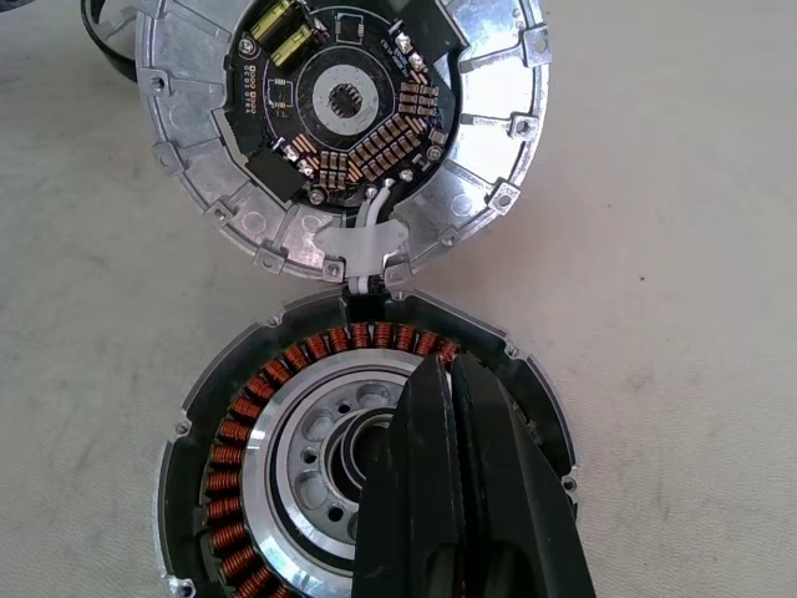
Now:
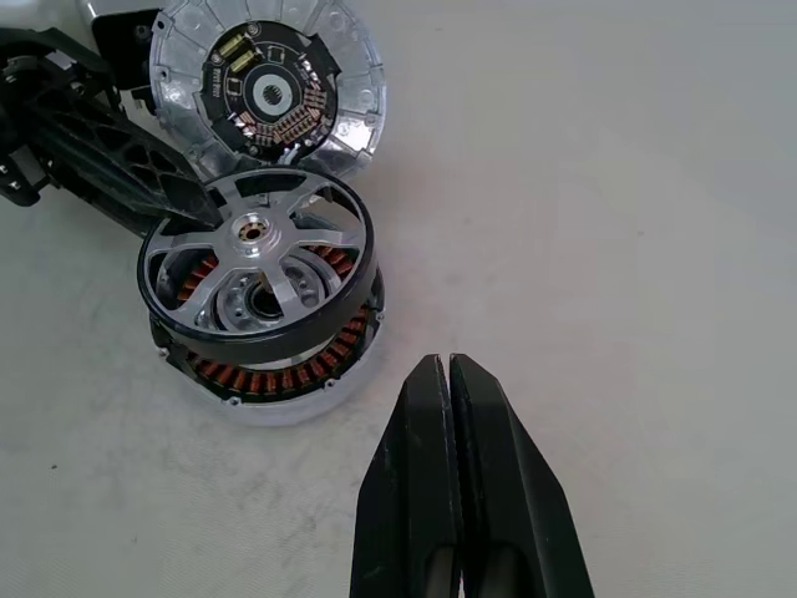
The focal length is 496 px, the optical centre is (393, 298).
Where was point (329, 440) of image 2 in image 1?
out of view
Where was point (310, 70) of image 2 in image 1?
[410, 50]
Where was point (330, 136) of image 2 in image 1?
[445, 162]
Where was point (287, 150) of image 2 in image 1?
[372, 191]
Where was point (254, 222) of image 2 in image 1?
moved
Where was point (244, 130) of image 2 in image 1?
[300, 164]
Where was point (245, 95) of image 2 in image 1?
[300, 105]
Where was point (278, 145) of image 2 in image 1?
[357, 184]
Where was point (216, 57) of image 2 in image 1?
[246, 45]
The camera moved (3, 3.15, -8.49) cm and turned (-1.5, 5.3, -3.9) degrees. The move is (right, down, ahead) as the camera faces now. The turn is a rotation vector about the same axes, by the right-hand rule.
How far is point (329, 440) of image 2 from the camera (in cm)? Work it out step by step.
Match in image 1: out of view, so can't triangulate
Depth ≈ 19.0 cm
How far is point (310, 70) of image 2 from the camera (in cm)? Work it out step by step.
Match in image 1: (410, 50)
Lens distortion: small
Corrected for the turn = (410, 50) rotated by (1.5, -5.3, 3.9) degrees = (382, 34)
Shift in x = 382 − 310 = 72 px
Pixels from centre = 382 − 393 = -11 px
Depth = (focal length × move right − pixels from centre × move ahead) ÷ shift = (496 × 3 − (-11) × (-8.49)) ÷ 72 = (1488 − 93.39) ÷ 72 = 1394.61 ÷ 72 = 19.4 cm
